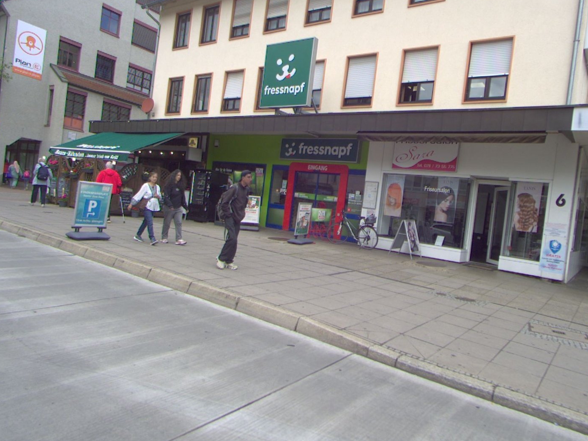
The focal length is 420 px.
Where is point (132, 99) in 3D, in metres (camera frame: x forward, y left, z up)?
(31.13, 11.43, 8.32)

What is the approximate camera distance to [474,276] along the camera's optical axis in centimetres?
919

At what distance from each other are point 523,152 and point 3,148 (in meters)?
28.5

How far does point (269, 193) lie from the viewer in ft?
52.8

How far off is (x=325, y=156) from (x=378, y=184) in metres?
2.37

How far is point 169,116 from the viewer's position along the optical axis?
20.4 meters

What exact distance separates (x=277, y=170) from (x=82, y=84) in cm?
1896

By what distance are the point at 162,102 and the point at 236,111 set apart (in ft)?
17.7

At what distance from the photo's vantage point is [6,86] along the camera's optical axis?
87.0 ft

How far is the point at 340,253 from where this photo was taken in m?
11.2

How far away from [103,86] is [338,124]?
24.3 m

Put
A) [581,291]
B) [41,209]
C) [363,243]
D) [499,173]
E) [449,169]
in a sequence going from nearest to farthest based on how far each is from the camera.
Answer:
[581,291], [499,173], [449,169], [363,243], [41,209]

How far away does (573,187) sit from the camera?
9.33m

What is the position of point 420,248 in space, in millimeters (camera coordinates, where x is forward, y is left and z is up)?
(11516, -3584, -771)

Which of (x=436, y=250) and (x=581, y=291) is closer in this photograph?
(x=581, y=291)

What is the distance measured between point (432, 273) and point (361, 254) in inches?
94.2

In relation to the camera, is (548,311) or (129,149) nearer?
(548,311)

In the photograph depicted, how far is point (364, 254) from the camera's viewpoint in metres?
11.1

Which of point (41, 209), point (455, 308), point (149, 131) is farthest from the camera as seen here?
point (149, 131)

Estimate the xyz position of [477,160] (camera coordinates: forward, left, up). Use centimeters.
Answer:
(1080, -497, 155)

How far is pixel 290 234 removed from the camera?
571 inches

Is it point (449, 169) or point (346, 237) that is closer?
point (449, 169)

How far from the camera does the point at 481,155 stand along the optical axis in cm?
1074
